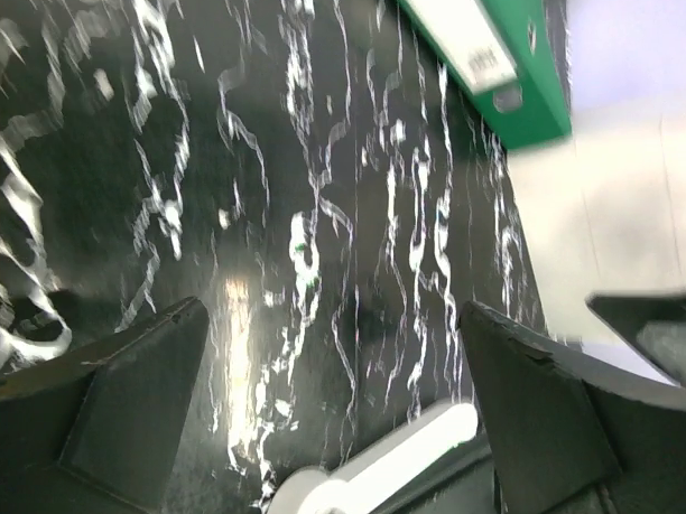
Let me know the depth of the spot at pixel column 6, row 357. approx. 18.2 centimeters
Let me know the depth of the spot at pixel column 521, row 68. approx. 41.1 centimeters
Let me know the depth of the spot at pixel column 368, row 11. approx. 35.8 centimeters
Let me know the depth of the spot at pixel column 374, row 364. approx. 34.4 centimeters
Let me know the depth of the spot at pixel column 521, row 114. approx. 46.2 centimeters
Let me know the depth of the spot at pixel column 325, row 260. approx. 31.2 centimeters
